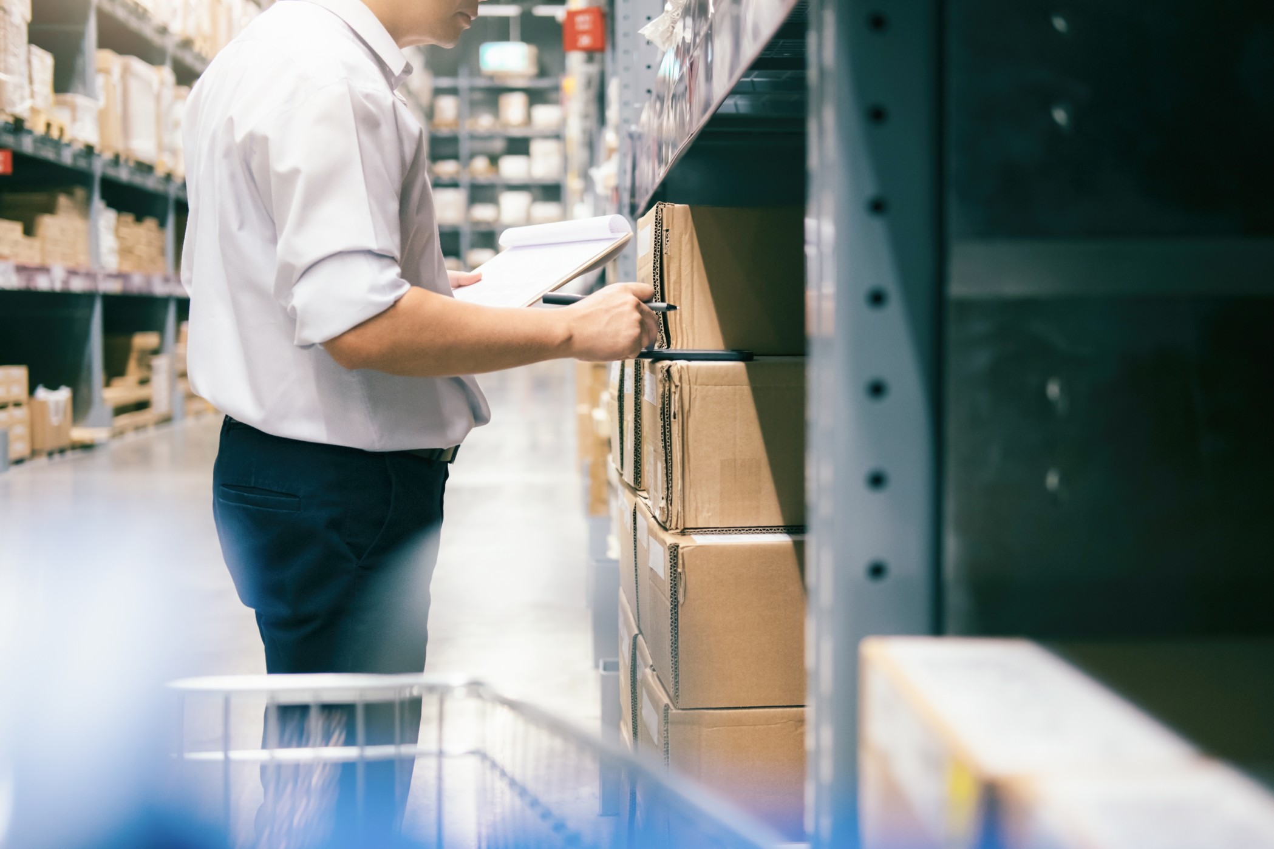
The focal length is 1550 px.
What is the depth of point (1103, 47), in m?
1.112
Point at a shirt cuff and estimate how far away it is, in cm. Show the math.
Pixel: (344, 294)
Opposite edges: (296, 318), (398, 265)
Apparent size = sqrt((398 - 296)^2 + (318 - 265)^2) = 115 px
Physical size: about 11.1 cm
Depth = focal length * physical size / apparent size = 1550 * 11.1 / 115 = 149.6 cm
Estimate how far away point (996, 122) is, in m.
1.105
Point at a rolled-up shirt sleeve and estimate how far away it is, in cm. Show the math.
Pixel: (334, 209)
Opposite edges: (331, 84), (336, 334)
Apparent size = sqrt((336 - 331)^2 + (334 - 84)^2) = 250 px
Physical size: about 24.1 cm
Depth = focal length * physical size / apparent size = 1550 * 24.1 / 250 = 149.4 cm
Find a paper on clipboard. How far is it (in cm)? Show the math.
Pixel: (545, 260)
Opposite edges: (456, 298), (627, 224)
Apparent size = sqrt((627 - 456)^2 + (298 - 224)^2) = 186 px
Physical size: about 22.0 cm
Depth = focal length * physical size / apparent size = 1550 * 22.0 / 186 = 183.3 cm
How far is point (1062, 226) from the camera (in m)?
1.111
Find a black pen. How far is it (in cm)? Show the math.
Pixel: (575, 298)
Opposite edges: (540, 298), (675, 307)
Apparent size = sqrt((675 - 540)^2 + (307 - 298)^2) = 135 px
Physical size: about 15.9 cm
Depth = focal length * physical size / apparent size = 1550 * 15.9 / 135 = 182.6 cm
